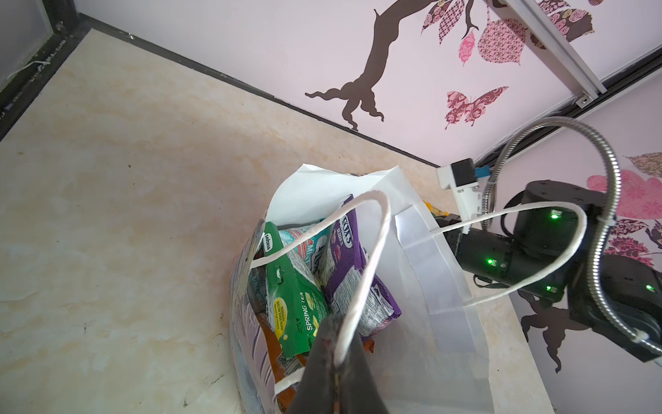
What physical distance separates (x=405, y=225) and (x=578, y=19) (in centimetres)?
68.2

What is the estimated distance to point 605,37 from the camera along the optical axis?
539mm

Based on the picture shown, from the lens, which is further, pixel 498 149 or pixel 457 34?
pixel 498 149

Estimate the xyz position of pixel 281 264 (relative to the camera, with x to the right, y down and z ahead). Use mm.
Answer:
(-49, 53, 237)

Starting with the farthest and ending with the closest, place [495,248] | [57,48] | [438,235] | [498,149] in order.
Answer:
[498,149] > [57,48] > [495,248] > [438,235]

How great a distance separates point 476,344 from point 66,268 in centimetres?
44.3

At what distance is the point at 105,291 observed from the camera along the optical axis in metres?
0.292

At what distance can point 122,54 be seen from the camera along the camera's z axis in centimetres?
42.8

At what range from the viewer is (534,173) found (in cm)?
76.8

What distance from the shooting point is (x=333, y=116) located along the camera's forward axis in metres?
0.679

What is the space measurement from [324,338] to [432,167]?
0.865 meters

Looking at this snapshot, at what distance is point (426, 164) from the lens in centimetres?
87.3

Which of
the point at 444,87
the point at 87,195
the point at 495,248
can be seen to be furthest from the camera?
the point at 444,87

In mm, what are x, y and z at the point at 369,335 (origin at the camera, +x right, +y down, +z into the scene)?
(44, 137, 273)

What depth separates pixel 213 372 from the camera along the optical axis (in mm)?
311

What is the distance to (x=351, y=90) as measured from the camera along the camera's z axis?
24.47 inches

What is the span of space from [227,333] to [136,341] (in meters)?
0.100

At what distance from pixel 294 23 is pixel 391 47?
230 millimetres

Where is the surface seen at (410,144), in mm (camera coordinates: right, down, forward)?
(278, -205, 809)

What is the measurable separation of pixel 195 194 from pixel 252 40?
339 mm

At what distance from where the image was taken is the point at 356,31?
0.507 metres

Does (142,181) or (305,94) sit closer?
(142,181)

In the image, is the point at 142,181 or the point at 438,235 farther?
the point at 142,181
